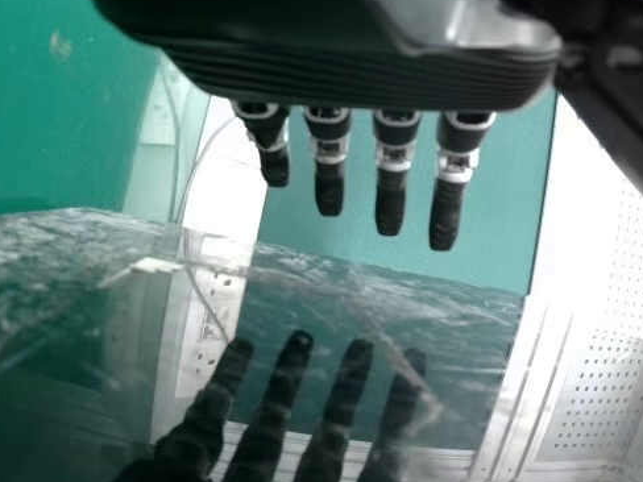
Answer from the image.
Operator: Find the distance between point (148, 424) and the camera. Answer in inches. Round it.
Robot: 3 inches
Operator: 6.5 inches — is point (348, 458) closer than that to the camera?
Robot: yes
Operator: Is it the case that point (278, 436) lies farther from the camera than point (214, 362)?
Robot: no
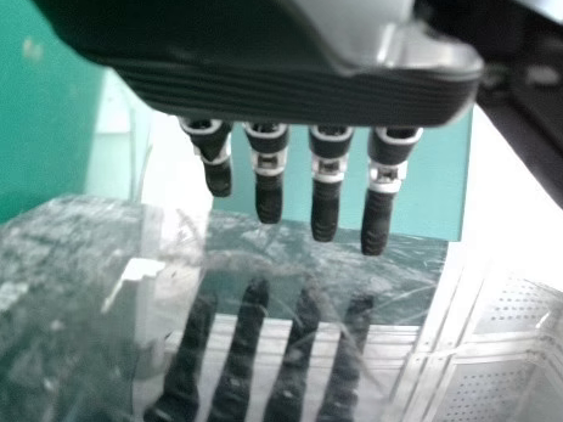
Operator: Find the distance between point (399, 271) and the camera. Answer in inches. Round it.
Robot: 10 inches
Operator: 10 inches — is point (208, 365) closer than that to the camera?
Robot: yes
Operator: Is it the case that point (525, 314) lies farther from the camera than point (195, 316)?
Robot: yes
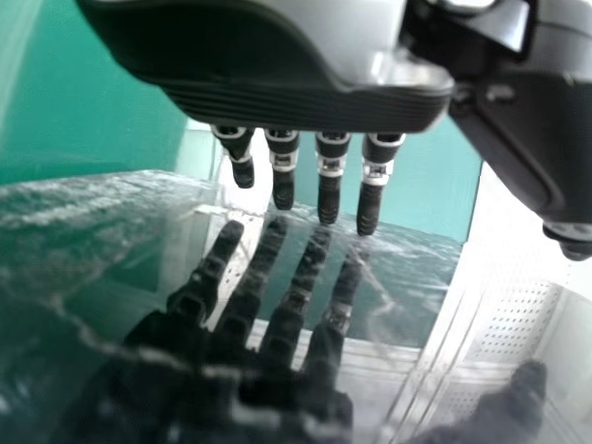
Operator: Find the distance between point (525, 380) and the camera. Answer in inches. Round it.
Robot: 3 inches
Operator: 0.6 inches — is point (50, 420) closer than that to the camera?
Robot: no
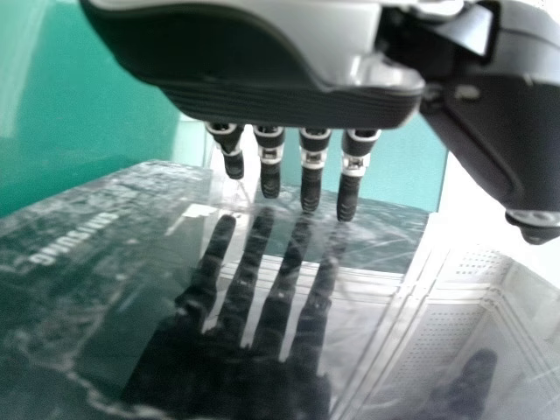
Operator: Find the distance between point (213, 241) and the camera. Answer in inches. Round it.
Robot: 7 inches
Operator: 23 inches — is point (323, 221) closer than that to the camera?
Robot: yes
